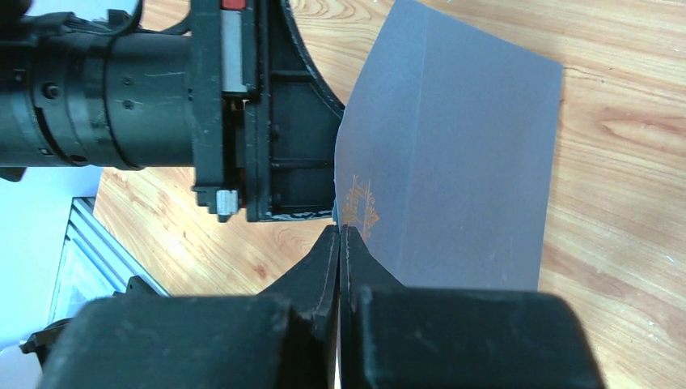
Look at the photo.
The z-distance from the camera to the surface at (429, 154) is 17.7 cm.
Seen from the camera, the surface at (294, 245) lies at a depth of 34.4 cm.
The camera sees the surface at (654, 47) at a depth of 20.2 cm.
The surface at (479, 232) and the surface at (654, 47) are 15.1 cm apart.
Ranking the surface at (479, 232) and the surface at (112, 26) by depth, the farther comes out as the surface at (479, 232).
The photo places the surface at (664, 113) at a depth of 20.1 cm.
The distance between the lens and the surface at (141, 241) is 48.1 cm.
